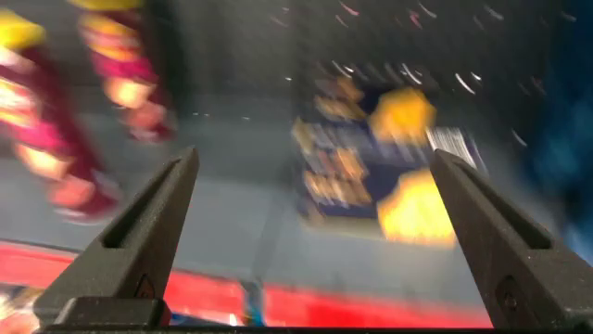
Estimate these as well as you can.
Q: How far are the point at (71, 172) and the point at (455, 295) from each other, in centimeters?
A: About 40.2 cm
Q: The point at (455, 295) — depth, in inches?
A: About 11.2 in
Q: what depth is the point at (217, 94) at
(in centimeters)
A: About 50.9 cm
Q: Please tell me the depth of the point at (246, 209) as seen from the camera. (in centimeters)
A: About 37.1 cm
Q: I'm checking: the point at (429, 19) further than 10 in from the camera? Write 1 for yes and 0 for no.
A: 1
